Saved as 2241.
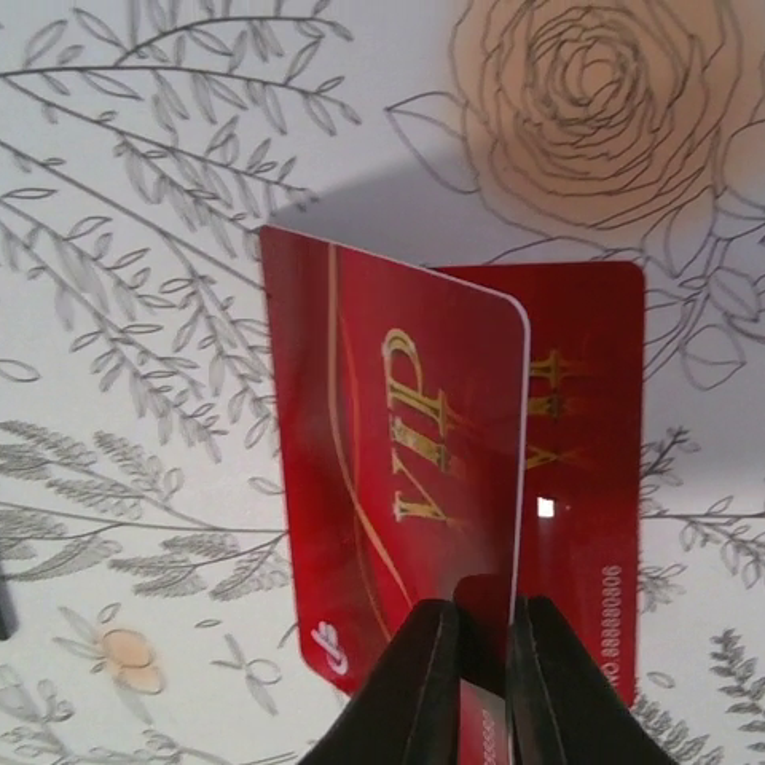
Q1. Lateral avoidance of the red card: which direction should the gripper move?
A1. Left.

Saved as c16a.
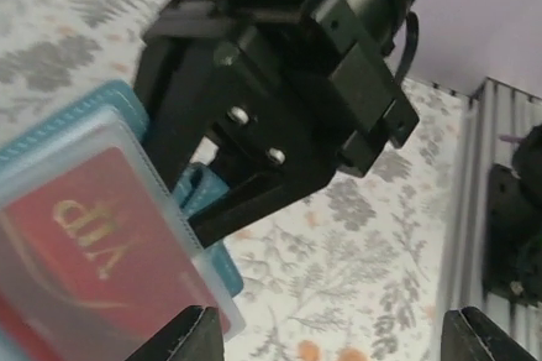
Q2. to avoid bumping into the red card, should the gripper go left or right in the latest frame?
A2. Right.

